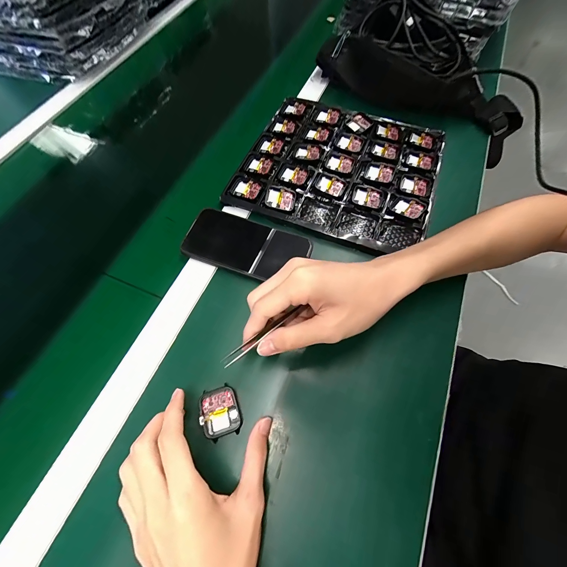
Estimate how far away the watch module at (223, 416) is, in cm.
27.5
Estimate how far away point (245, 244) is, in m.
0.35
